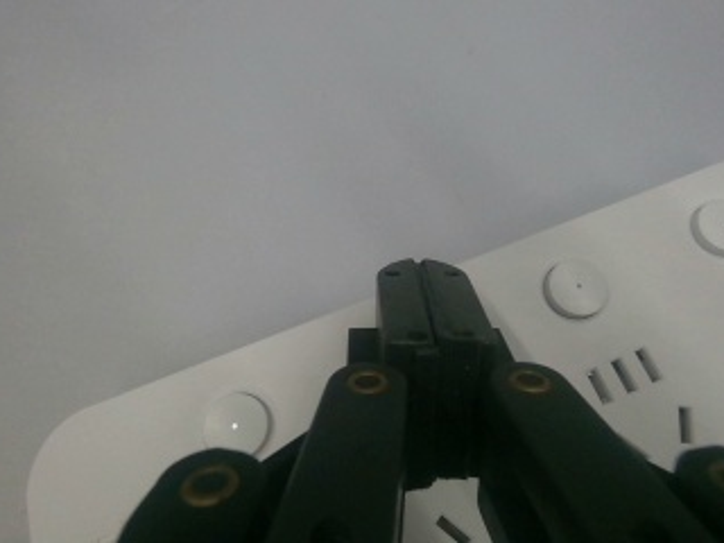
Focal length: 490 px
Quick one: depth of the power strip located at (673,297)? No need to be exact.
approximately 11 cm

